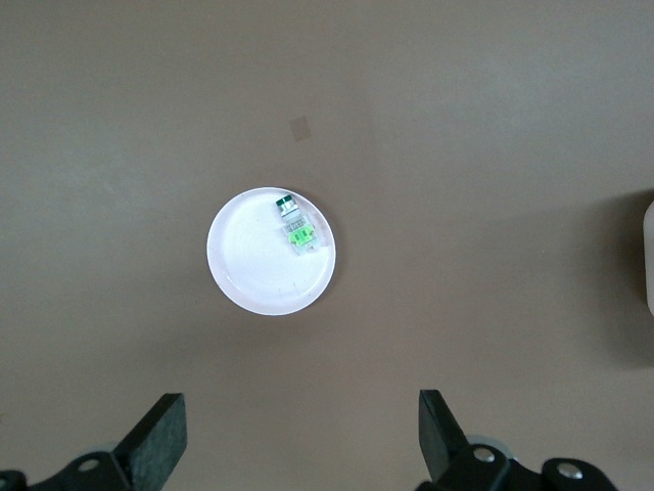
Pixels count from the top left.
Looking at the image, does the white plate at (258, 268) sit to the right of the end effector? no
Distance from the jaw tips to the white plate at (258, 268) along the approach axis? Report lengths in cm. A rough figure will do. Around 42 cm to go.
